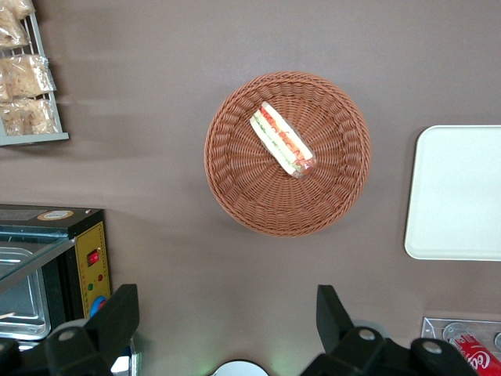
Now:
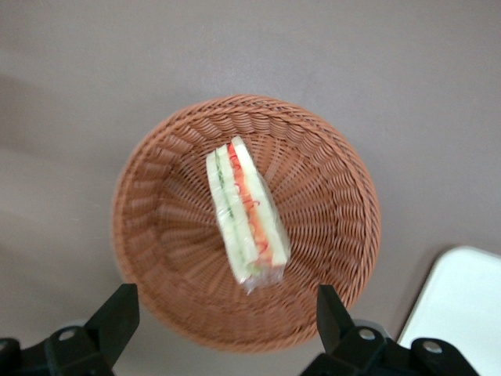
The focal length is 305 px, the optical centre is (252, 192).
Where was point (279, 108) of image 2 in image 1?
[283, 76]
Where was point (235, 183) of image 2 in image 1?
[271, 127]
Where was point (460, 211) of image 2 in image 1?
[423, 103]
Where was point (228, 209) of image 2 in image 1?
[272, 142]
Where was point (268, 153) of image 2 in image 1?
[285, 106]
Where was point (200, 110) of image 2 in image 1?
[238, 93]
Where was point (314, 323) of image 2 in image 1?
[346, 200]
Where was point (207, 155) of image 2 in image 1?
[249, 119]
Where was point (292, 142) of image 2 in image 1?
[298, 95]
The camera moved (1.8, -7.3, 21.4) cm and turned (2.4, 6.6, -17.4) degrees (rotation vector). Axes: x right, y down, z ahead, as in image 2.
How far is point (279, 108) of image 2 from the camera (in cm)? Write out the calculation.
Same point in image 1: (283, 76)
Lens distortion: small
With the camera's turn undone = (283, 76) rotated by (-2.4, -6.6, 17.4) degrees = (279, 100)
Shift in y = 100 - 108 = -8 px, too small to triangulate
Depth ≈ 30.2 cm
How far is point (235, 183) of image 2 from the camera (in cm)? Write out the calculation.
Same point in image 1: (271, 127)
Lens distortion: small
With the camera's turn undone = (271, 127) rotated by (-2.4, -6.6, 17.4) degrees = (253, 144)
Shift in y = 144 - 183 = -39 px
Pixels from centre = 144 - 192 = -48 px
Depth = (focal length × move down - pixels from centre × move ahead) / shift = (305 × (-7.3) - (-48) × 21.4) / (-39) = (-2226.5 - (-1027.2)) / (-39) = -1199.3 / (-39) = 30.8 cm
